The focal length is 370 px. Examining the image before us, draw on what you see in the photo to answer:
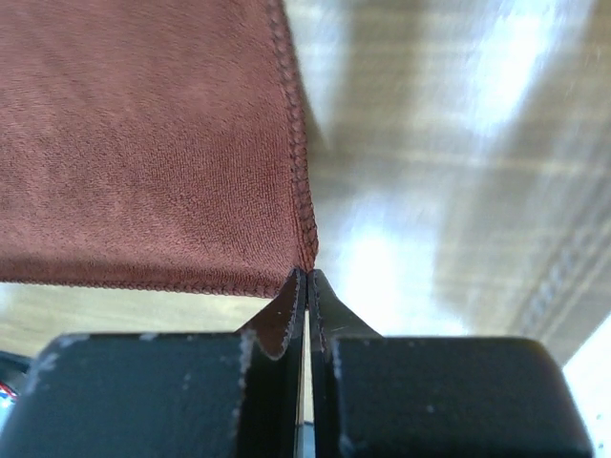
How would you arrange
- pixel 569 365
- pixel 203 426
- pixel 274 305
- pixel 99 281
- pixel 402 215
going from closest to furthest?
pixel 203 426, pixel 274 305, pixel 402 215, pixel 569 365, pixel 99 281

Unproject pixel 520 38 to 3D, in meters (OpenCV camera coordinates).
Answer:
(0.066, -0.058, 0.113)

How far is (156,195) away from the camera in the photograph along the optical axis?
0.18 m

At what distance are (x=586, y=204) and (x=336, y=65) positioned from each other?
112 mm

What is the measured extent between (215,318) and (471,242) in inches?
6.89

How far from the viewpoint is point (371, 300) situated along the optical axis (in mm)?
208

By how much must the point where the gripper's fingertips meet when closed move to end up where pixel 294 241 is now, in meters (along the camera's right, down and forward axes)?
(-0.005, -0.010, 0.030)

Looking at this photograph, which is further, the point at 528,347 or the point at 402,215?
the point at 402,215

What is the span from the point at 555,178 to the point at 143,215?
0.621 ft

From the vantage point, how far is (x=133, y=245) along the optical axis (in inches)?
8.25

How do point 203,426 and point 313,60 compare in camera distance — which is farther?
point 313,60

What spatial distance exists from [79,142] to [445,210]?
17.4 centimetres

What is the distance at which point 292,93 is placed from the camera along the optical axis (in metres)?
0.14

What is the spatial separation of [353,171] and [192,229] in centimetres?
8.9

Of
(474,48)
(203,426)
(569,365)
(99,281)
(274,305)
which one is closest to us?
(203,426)

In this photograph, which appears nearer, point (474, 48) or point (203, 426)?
point (203, 426)

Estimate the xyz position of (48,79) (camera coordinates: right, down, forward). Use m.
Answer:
(-0.112, -0.064, 0.160)

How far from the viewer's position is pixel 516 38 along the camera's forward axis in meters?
0.11

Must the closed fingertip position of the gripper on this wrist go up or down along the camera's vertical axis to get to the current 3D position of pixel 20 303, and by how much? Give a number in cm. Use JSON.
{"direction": "down", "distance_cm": 4.9}

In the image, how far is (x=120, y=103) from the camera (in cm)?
16.0

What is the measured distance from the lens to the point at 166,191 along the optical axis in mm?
182

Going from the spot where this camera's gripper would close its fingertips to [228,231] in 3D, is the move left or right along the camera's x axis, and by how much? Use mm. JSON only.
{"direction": "left", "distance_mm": 38}

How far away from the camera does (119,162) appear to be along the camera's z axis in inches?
7.04

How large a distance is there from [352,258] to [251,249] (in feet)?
0.17

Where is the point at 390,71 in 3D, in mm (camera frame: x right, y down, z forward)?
(30, -55, 131)

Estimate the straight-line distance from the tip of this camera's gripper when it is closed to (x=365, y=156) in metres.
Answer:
0.05

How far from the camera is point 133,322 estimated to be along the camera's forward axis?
29.2 cm
